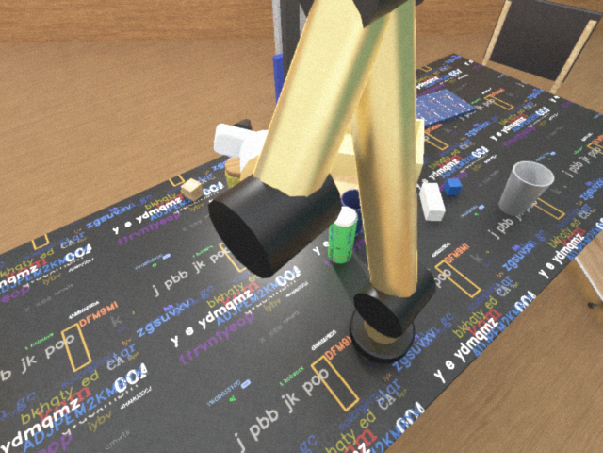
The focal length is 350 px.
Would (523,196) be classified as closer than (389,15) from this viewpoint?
No

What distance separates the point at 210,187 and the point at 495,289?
0.720m

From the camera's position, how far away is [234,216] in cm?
29.4

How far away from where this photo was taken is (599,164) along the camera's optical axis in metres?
0.968

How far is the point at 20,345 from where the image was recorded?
65.7 cm

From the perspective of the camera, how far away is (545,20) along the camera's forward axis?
165.8 centimetres

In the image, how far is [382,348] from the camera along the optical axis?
0.608m

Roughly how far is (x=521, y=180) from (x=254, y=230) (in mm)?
725

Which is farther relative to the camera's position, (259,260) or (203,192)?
(203,192)

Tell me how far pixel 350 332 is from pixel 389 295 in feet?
0.605

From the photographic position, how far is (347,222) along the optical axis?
2.190 feet

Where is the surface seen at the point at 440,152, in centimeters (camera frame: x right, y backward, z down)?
(40.6, -101.3, -21.6)

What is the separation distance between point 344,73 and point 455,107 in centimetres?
102.2

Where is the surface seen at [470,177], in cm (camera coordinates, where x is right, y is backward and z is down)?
(45.9, -94.0, -13.2)

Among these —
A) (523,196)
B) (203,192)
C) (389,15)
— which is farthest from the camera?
(203,192)

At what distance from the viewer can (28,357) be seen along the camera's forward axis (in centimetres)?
64.3

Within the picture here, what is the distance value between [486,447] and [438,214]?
3.076 ft

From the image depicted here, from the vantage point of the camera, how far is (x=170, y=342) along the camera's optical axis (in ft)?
2.157

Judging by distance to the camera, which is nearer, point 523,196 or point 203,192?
point 523,196

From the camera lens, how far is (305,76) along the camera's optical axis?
0.284m

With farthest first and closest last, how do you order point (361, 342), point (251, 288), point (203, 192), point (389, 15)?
point (203, 192) > point (251, 288) > point (361, 342) > point (389, 15)

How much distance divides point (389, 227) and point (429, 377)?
0.345m

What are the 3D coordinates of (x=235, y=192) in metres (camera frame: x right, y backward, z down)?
(-0.059, -0.305, -0.030)
